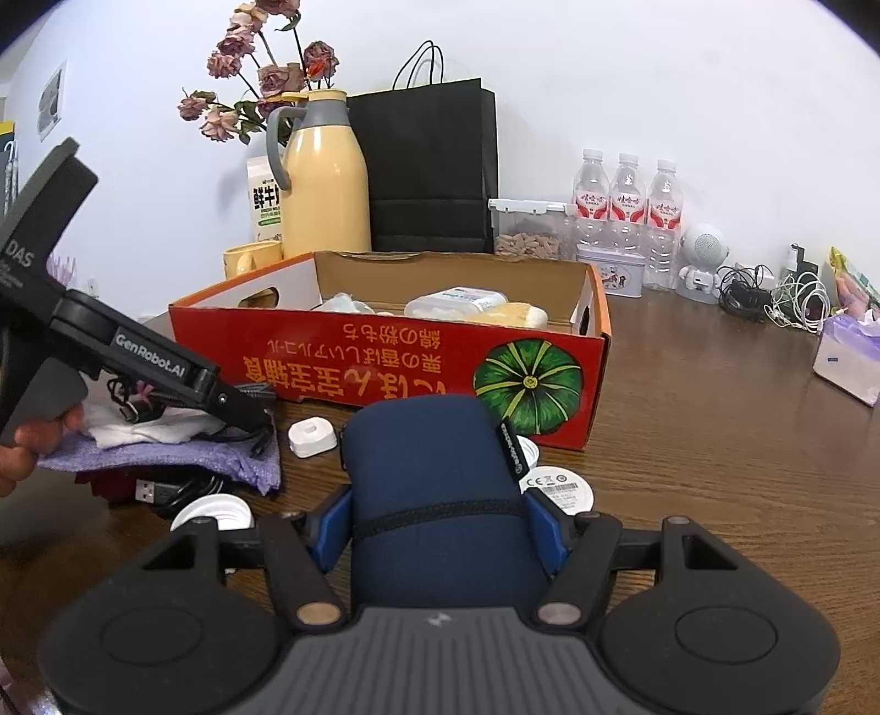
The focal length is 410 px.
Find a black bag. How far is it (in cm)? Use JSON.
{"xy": [429, 142], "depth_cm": 55.3}
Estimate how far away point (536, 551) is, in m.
0.11
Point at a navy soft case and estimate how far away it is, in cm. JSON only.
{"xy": [441, 534], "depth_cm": 11.2}
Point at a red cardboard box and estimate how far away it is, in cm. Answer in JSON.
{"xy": [539, 378], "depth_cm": 20.9}
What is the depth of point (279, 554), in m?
0.07
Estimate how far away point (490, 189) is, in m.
0.60
